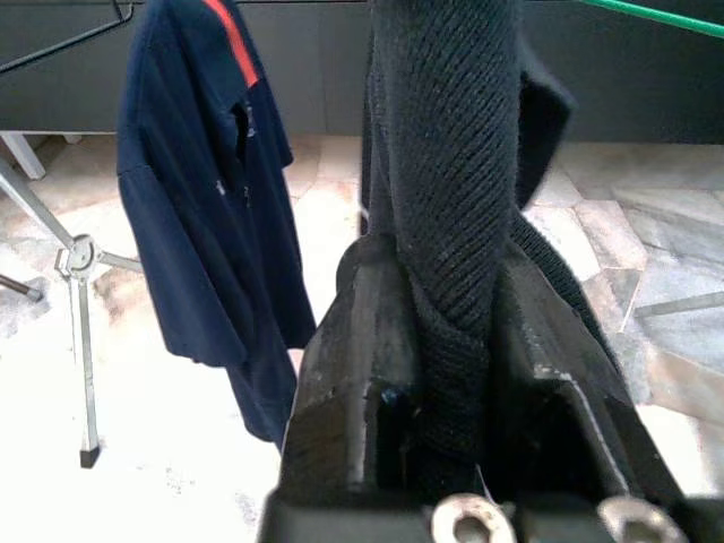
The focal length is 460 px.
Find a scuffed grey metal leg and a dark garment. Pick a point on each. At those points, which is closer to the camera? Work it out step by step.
Scuffed grey metal leg: at (79, 285), depth ≈ 79.6 cm
Dark garment: at (205, 153), depth ≈ 40.7 cm
Comparison: 40.7 < 79.6
Closer to the camera: dark garment
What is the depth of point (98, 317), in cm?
108.6
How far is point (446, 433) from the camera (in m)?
0.06
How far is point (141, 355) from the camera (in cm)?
100.0
